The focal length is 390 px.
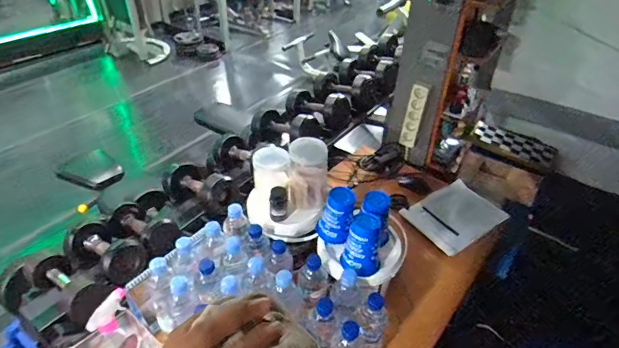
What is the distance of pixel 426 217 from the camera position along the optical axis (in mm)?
1315

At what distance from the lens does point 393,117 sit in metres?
1.70

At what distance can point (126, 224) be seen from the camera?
1.10 metres

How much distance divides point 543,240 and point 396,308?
171.0 cm

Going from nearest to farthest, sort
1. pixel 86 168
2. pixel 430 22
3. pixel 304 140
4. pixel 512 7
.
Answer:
pixel 304 140 → pixel 430 22 → pixel 512 7 → pixel 86 168

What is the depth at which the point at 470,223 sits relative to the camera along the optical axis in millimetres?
1460

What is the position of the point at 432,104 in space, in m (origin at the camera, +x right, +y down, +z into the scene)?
(0.463, -0.260, 1.462)

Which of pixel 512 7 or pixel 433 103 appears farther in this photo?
pixel 512 7

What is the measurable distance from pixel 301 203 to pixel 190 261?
300 mm

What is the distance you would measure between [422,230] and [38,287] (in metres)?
1.10

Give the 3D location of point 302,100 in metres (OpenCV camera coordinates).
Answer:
(-0.032, -0.329, 1.740)

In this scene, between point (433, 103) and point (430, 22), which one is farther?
point (433, 103)

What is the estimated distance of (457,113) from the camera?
1.49 m

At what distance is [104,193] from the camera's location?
215.6cm

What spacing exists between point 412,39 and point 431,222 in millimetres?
650

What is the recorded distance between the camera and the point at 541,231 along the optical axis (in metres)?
2.31

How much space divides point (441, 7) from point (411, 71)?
0.863ft

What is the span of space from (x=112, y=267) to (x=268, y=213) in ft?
1.27

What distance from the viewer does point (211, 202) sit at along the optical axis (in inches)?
45.82

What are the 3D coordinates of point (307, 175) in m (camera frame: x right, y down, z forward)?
(-0.004, 0.004, 0.982)

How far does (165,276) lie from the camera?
31.84 inches

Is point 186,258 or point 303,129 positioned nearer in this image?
point 186,258

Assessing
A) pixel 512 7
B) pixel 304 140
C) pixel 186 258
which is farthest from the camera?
pixel 512 7
